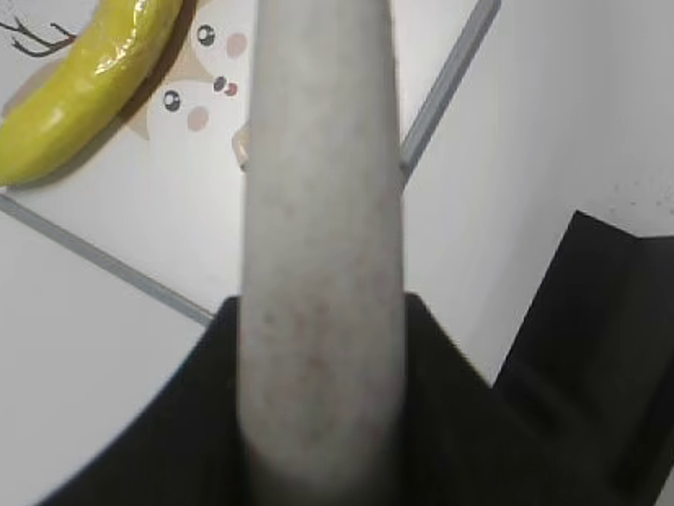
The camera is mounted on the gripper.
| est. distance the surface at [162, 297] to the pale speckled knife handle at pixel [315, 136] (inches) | 13.7 |
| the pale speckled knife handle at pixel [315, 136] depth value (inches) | 3.3 |
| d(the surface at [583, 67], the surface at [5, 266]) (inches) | 12.5 |
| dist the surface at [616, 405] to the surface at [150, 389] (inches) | 9.4 |
